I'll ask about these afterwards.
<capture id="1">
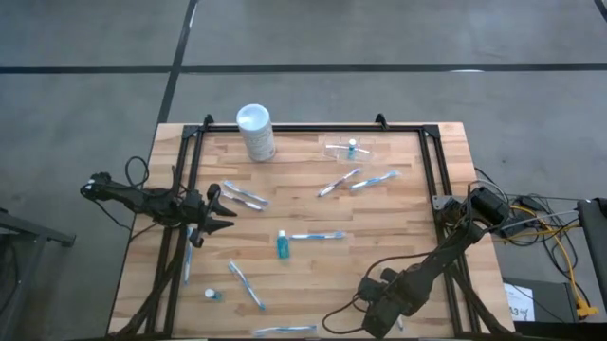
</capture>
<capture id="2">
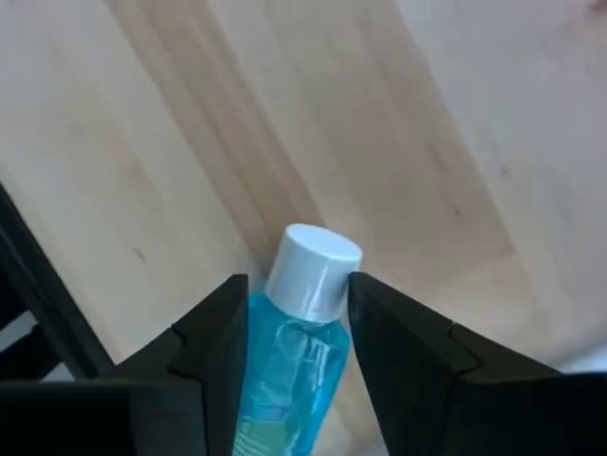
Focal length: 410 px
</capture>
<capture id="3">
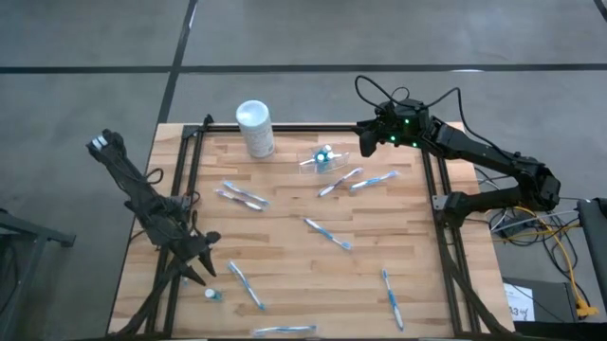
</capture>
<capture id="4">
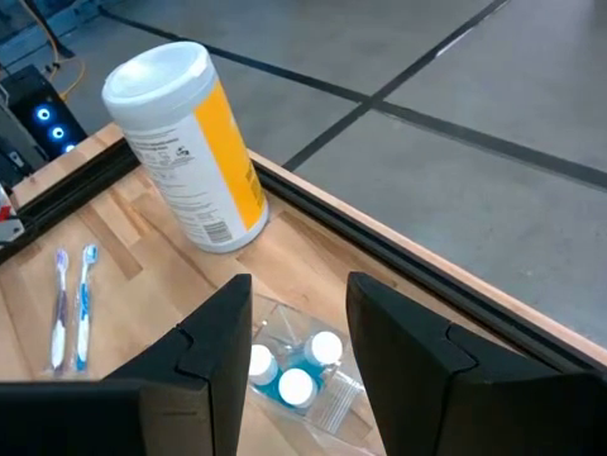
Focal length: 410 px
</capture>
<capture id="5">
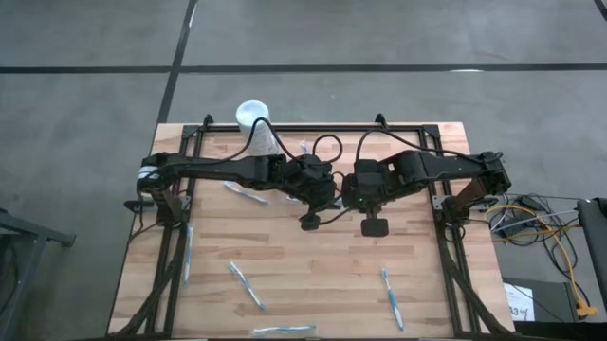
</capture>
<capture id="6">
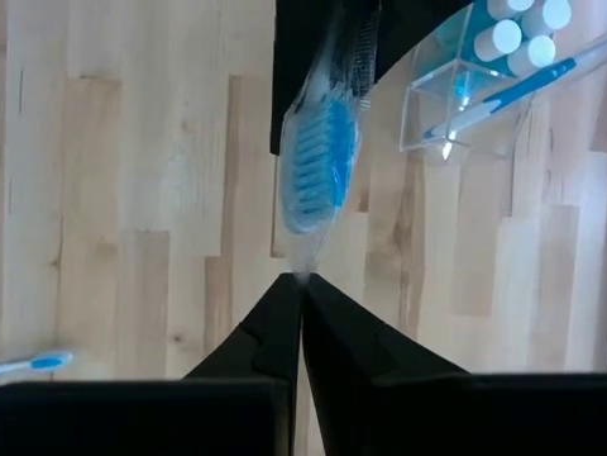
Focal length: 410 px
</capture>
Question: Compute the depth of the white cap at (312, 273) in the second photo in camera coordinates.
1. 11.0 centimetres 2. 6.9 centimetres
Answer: 1

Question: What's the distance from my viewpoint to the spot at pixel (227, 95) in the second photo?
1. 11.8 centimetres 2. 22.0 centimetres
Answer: 1

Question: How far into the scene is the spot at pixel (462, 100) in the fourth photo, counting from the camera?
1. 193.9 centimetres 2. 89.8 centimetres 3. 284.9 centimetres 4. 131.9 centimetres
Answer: 1

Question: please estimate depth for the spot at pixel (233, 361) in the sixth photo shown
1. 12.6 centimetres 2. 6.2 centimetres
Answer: 2

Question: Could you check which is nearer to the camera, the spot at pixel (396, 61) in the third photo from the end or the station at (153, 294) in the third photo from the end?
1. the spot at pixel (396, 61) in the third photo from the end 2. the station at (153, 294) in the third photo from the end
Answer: 2

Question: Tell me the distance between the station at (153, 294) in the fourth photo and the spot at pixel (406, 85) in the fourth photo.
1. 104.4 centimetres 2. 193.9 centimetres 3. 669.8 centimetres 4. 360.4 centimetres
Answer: 2

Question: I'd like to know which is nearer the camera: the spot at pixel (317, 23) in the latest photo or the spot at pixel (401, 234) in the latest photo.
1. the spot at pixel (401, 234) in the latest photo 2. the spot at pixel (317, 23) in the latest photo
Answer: 2

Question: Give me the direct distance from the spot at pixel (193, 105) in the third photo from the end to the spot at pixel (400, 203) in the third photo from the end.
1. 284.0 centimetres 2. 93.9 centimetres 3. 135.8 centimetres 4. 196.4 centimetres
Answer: 3

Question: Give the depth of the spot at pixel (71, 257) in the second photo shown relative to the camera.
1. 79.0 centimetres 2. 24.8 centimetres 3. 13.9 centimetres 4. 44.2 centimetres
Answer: 3

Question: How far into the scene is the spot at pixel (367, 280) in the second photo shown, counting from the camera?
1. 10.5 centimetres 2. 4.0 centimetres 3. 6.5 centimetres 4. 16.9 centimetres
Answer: 1

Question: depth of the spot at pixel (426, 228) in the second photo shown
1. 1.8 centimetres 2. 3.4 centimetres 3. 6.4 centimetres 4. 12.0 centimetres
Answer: 4

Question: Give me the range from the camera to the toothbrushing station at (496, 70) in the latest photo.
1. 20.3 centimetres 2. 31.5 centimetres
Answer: 2

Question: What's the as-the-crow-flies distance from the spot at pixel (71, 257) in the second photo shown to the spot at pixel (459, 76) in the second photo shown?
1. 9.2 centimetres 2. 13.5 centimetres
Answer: 2

